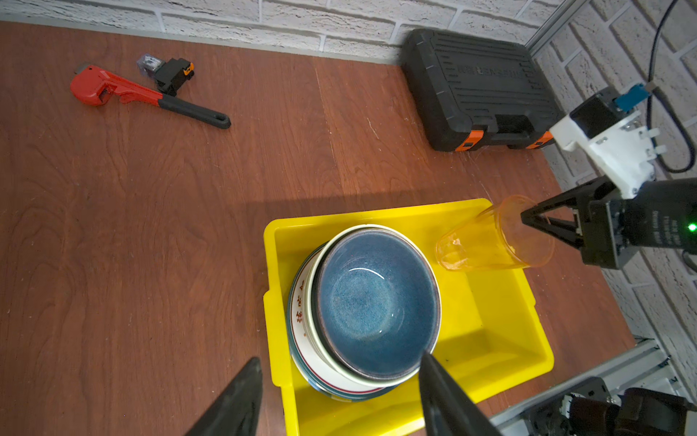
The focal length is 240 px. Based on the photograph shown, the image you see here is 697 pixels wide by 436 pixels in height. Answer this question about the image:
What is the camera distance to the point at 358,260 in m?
0.309

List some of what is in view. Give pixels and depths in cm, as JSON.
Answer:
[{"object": "dark-blue bowl", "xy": [374, 305], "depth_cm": 30.9}]

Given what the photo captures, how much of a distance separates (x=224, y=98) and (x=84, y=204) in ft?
0.862

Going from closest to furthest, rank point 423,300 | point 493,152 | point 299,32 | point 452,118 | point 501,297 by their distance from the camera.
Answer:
point 423,300
point 501,297
point 452,118
point 299,32
point 493,152

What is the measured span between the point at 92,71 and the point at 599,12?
1031mm

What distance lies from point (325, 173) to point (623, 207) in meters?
0.381

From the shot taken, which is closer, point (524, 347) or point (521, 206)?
point (521, 206)

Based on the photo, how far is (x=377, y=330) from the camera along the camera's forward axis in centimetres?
30.1

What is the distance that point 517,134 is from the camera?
571 millimetres

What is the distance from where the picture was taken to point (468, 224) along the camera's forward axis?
35.0 cm

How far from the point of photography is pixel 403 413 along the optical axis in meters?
0.278

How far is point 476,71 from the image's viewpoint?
56.2 centimetres

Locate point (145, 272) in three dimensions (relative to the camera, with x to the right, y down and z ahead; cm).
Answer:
(-26.7, 5.7, 33.0)

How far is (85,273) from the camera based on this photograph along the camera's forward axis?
1.026 feet

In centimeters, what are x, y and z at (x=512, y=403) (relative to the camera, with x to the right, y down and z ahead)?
(28.7, 27.7, 41.1)

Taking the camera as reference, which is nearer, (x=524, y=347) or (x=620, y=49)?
(x=524, y=347)

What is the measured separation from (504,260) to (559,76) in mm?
661

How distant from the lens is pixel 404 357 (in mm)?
257
